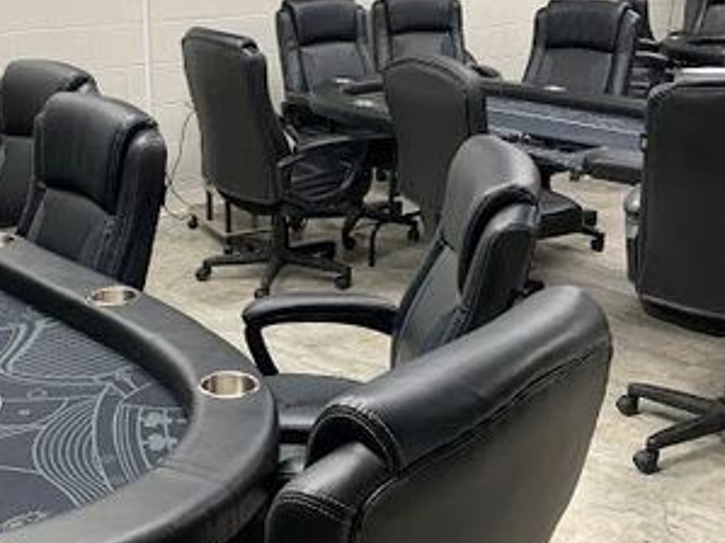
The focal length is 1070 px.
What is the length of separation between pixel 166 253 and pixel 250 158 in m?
0.91

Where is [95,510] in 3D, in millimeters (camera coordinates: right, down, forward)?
(-322, 287, 1288)

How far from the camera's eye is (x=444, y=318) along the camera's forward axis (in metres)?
1.84

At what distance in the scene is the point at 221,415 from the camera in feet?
5.02

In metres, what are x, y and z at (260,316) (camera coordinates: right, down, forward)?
(-0.22, 0.09, 2.25)

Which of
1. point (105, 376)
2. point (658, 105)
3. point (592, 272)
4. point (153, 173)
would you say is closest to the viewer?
point (105, 376)

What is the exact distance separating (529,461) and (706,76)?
1.91 metres

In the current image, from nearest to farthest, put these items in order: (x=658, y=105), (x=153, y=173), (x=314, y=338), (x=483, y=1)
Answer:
1. (x=153, y=173)
2. (x=658, y=105)
3. (x=314, y=338)
4. (x=483, y=1)

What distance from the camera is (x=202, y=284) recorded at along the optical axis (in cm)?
448

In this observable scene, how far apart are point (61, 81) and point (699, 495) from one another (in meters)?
2.06

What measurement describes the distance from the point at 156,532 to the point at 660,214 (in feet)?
6.33

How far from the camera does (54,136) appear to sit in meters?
2.53

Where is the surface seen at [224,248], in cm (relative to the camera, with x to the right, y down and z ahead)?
(-64, -11, 494)

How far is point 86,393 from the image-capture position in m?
1.68

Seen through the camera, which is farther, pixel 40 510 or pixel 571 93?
pixel 571 93

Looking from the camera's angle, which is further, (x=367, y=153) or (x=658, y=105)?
(x=367, y=153)

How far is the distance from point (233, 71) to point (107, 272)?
1.87 meters

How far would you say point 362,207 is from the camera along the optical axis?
470 centimetres

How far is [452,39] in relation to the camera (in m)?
5.82

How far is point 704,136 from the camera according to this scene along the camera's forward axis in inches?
105

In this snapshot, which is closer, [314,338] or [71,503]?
[71,503]

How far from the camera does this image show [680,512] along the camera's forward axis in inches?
112

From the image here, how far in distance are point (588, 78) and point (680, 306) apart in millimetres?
2588
